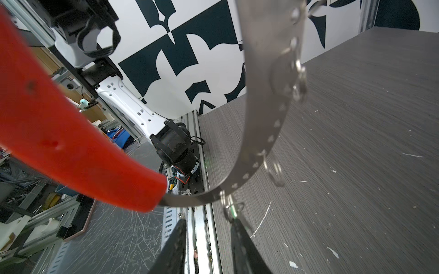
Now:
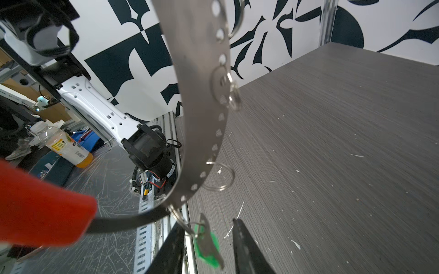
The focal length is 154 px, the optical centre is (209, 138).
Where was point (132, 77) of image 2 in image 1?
[159, 77]
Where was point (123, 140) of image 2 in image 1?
[152, 135]
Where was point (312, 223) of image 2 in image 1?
[353, 231]
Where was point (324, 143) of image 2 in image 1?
[367, 141]
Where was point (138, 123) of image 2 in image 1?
[165, 120]
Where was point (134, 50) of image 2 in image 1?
[161, 51]
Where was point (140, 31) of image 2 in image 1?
[167, 33]
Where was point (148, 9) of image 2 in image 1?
[174, 10]
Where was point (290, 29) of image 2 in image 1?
[323, 17]
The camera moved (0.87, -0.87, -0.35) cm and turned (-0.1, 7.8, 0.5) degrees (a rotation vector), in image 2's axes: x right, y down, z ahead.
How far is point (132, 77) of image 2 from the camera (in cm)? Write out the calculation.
Same point in image 1: (159, 77)
Lens distortion: small
Corrected for the turn = (159, 77) rotated by (0.1, -7.8, -0.5) degrees = (134, 74)
Parallax in y = 74 - 77 = -3 px, too small to triangulate
Estimated depth ~ 58.1 cm
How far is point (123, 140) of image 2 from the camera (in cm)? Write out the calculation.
Same point in image 1: (152, 135)
Lens distortion: small
Corrected for the turn = (152, 135) rotated by (0.1, -7.8, -0.5) degrees = (127, 135)
Parallax in y = 135 - 140 = -5 px, too small to triangulate
Estimated depth ~ 34.8 cm
